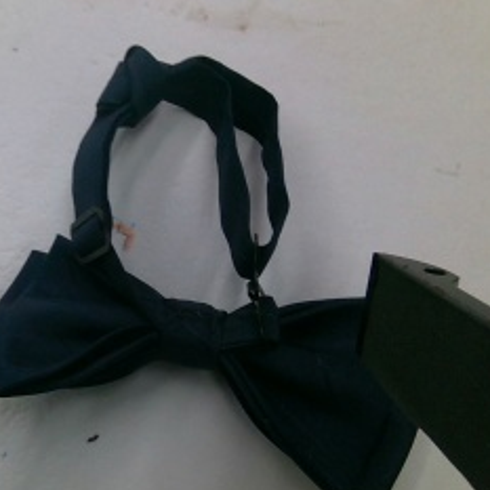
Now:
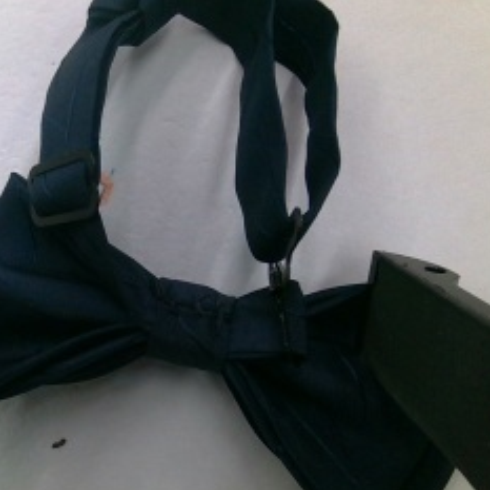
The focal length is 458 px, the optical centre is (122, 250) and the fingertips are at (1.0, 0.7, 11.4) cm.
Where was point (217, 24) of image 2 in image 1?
[192, 104]
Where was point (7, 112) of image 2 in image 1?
[50, 180]
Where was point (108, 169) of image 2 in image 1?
[127, 222]
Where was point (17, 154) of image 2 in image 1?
[58, 212]
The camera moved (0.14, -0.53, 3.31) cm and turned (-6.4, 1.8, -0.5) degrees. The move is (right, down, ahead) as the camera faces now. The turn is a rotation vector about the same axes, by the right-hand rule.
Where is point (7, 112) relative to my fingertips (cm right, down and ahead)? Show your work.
Same point in image 1: (50, 180)
Lens distortion: small
Corrected for the turn = (50, 180) rotated by (6.4, -1.8, 0.5) degrees = (34, 125)
Disparity in x = 34 - 7 = 27 px
Pixels from centre = 34 - 122 = -88 px
Depth = (focal length * move right - pixels from centre * move ahead) / disparity = (458 * 0.14 - (-88) * 3.31) / 27 = (64.12 - (-291.28)) / 27 = 355.4 / 27 = 13.2 cm
Right of the camera = (x - centre x) * depth / focal length = (7 - 122) * 13.2 / 458 = -3.3 cm
Down from the camera = (y - centre y) * depth / focal length = (112 - 250) * 13.2 / 458 = -4.0 cm
Offset = (right, down, depth) - fingertips = (-3.3, -4.0, 13.2) - (1.0, 0.7, 11.4) = (-4.3, -4.7, 1.8) cm
Between the fingers? no
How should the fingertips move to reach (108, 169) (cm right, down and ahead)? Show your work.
Same point in image 1: (127, 222)
Lens distortion: small
Corrected for the turn = (127, 222) rotated by (6.4, -1.8, 0.5) degrees = (113, 170)
Disparity in x = 113 - 108 = 5 px, too small to triangulate
Depth by eye: about 11.9 cm
Right of the camera = (x - centre x) * depth / focal length = (108 - 122) * 11.9 / 458 = -0.4 cm
Down from the camera = (y - centre y) * depth / focal length = (169 - 250) * 11.9 / 458 = -2.1 cm
Offset = (right, down, depth) - fingertips = (-0.4, -2.1, 11.9) - (1.0, 0.7, 11.4) = (-1.4, -2.8, 0.5) cm
Between the fingers? no
